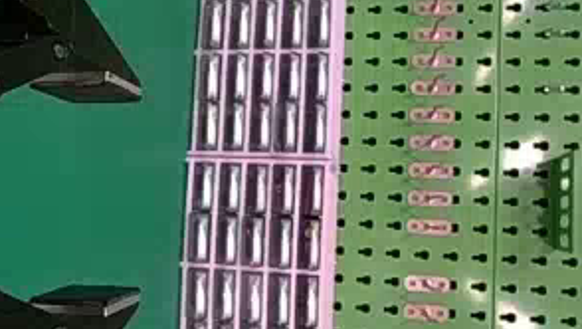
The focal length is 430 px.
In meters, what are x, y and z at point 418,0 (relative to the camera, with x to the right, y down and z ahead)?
(0.236, -0.300, 0.791)

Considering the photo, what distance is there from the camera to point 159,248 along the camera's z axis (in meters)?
0.602

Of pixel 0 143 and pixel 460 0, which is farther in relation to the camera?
pixel 460 0

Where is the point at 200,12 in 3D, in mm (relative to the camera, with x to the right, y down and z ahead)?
(-141, -238, 704)

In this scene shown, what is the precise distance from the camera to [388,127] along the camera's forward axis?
2.532 feet

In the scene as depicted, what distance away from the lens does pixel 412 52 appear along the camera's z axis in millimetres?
780

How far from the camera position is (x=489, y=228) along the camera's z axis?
0.711m

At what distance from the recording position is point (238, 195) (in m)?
0.650

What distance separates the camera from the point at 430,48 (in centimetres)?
77.5

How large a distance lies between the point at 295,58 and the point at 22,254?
441 mm

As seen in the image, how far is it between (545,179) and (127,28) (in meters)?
0.678

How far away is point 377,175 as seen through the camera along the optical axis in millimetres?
764

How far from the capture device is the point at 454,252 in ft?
2.359

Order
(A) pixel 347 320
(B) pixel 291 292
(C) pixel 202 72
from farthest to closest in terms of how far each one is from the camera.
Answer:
(A) pixel 347 320
(C) pixel 202 72
(B) pixel 291 292

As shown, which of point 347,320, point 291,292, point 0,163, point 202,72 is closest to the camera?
point 0,163

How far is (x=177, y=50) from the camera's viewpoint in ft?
2.116

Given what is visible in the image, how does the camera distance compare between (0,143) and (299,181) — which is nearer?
(0,143)

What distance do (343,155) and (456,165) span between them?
20.1 cm

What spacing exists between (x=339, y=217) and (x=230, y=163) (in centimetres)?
22.9

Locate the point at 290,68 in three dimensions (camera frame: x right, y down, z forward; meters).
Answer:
(0.000, -0.146, 0.667)

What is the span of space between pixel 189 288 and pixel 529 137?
2.034ft

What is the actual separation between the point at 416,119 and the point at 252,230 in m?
0.358

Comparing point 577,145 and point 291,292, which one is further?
point 577,145
